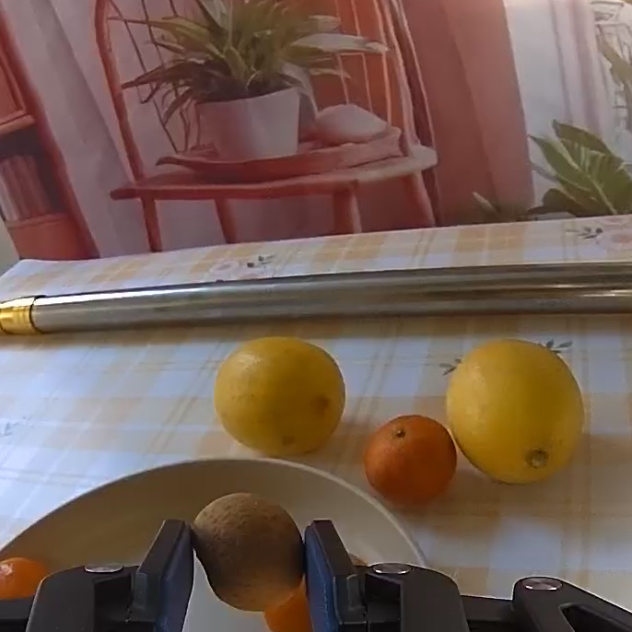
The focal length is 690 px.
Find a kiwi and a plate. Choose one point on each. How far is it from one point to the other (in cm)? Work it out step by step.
Kiwi: at (246, 541), depth ~ 13.4 cm
Plate: at (113, 520), depth ~ 29.5 cm
Difference across the image ~ 6.6 cm
Depth difference = 29.5 - 13.4 = 16.1 cm
Straight-line distance = sqrt(difference across the image**2 + depth difference**2) = sqrt(6.6**2 + 16.1**2) = 17.4 cm
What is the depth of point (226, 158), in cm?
86.6
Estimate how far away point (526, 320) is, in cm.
35.8
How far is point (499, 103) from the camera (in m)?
0.68
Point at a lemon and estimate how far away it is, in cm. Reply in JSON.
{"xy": [512, 400], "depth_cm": 24.4}
